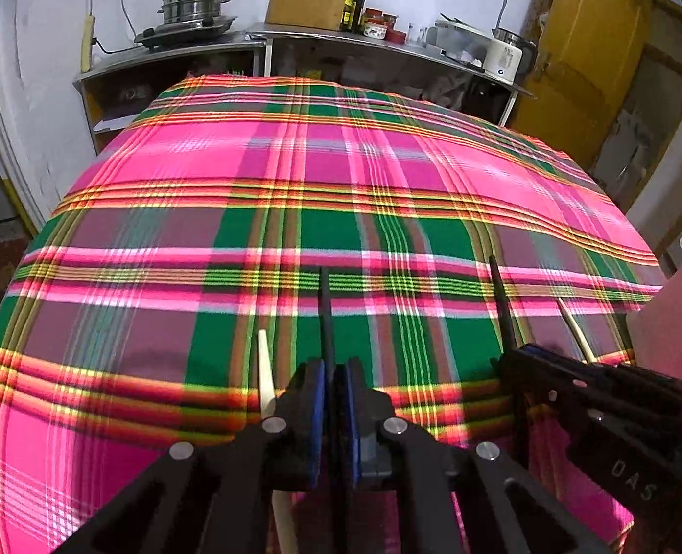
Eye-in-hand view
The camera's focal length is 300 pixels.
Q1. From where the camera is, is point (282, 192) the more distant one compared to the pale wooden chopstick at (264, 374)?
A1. Yep.

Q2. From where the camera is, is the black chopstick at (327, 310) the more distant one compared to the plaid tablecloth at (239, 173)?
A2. Nope.

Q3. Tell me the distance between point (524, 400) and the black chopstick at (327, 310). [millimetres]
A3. Just about 115 mm.

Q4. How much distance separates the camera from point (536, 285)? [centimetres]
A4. Roughly 18.1 cm from the viewpoint.

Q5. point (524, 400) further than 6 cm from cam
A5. Yep.

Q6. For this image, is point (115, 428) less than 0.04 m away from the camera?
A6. Nope.

